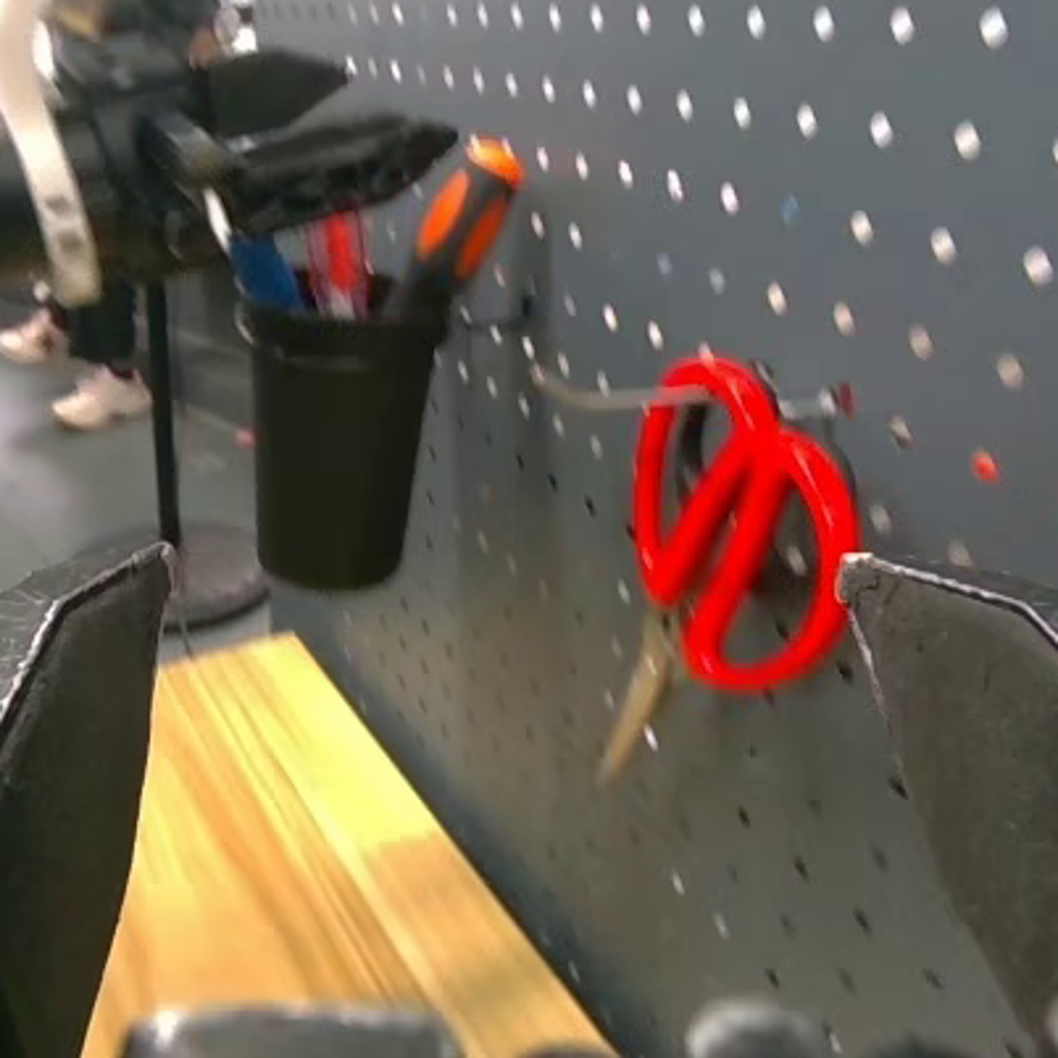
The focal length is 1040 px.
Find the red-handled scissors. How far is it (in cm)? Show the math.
Location: (767, 461)
Edges: (718, 360), (772, 684)
Size in the image = √((772 − 718)² + (684 − 360)²) = 328 px
Physical size ≈ 9.1 cm
Distance = focal length × physical size / size in the image = 1040 × 9.1 / 328 = 28.9 cm
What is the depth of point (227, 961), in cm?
43.8
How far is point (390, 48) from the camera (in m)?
0.46
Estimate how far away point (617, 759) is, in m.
0.38
